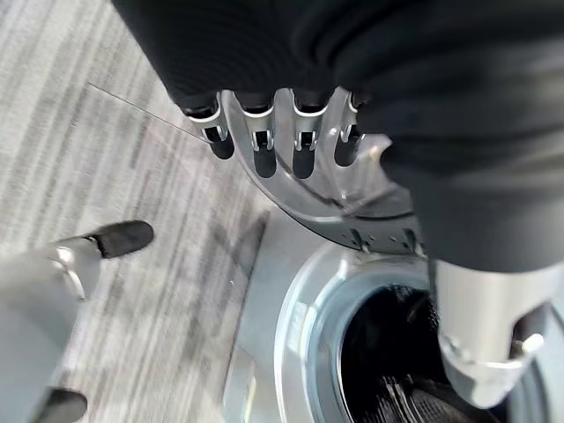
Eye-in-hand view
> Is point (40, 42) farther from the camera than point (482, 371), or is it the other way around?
Point (40, 42)
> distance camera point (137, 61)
About 60.2 cm
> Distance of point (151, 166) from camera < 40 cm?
No
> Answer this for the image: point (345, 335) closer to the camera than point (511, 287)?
No
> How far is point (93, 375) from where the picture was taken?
About 53.2 cm
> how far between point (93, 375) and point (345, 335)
About 48.8 cm
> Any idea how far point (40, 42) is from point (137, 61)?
About 16.6 cm
